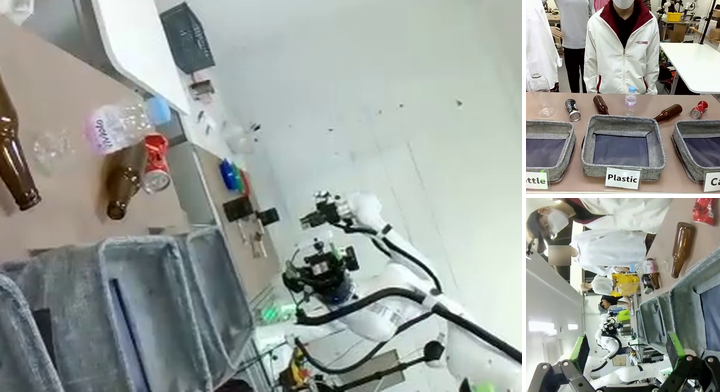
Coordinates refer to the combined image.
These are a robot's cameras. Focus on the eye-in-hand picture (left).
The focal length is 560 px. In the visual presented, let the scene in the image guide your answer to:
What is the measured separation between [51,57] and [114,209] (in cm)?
25.3

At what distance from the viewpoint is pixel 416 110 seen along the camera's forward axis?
344.1 cm

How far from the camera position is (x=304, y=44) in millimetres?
3532

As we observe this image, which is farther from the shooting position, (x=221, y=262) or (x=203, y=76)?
(x=203, y=76)

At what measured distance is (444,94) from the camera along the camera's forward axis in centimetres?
342.9

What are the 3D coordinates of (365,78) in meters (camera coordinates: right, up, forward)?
(0.654, 0.755, 3.484)

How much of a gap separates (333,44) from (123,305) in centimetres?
310.0

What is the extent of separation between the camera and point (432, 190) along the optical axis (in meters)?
3.41

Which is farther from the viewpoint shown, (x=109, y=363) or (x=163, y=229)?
(x=163, y=229)

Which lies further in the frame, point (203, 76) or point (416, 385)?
point (416, 385)

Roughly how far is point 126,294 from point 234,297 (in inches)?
16.12

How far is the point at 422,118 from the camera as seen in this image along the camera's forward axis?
11.271 feet

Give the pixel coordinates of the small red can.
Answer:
(156,163)

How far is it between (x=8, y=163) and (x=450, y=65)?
11.062ft

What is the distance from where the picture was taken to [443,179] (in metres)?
3.41

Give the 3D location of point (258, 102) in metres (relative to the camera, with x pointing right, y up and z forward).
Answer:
(-0.017, 0.601, 3.543)

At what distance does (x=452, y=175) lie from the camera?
340.1 cm

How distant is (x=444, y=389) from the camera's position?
338.7 centimetres
